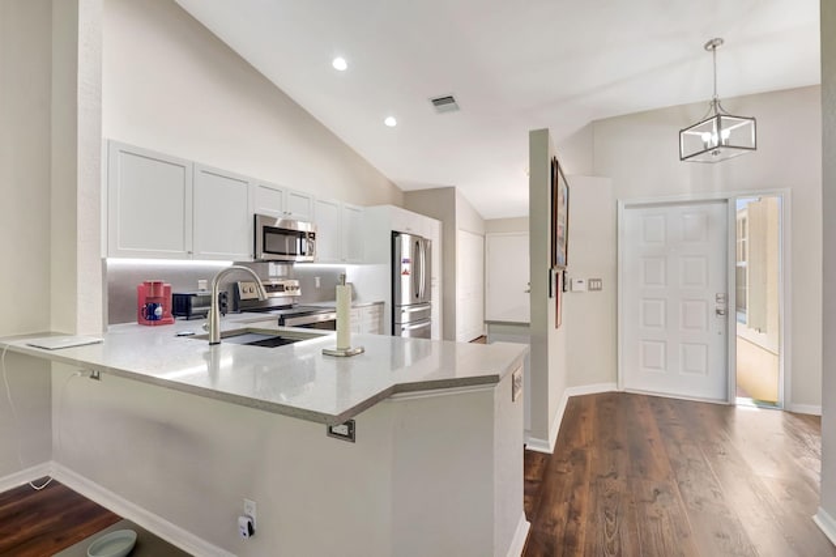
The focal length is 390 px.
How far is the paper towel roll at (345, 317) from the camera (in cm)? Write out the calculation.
Endpoints: (344, 284), (343, 351)
True size ≈ 27.1 cm
Size in the image = sqrt((344 - 343)^2 + (351 - 284)^2) = 67 px
Depth = focal length * true size / size in the image = 390 * 27.1 / 67 = 157.7 cm
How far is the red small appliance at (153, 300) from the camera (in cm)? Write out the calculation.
Endpoints: (155, 280), (155, 325)
True size ≈ 33.0 cm
Size in the image = 325 - 280 = 45 px
Depth = focal length * true size / size in the image = 390 * 33.0 / 45 = 286.0 cm
